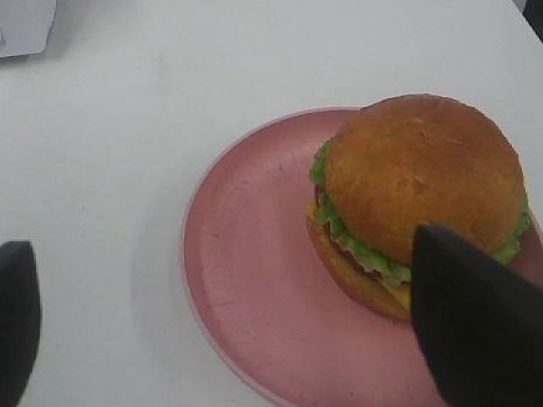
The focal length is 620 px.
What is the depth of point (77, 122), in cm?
49.2
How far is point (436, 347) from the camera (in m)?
0.106
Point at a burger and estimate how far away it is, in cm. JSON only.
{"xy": [419, 199], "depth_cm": 31.1}
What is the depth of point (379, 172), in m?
0.323
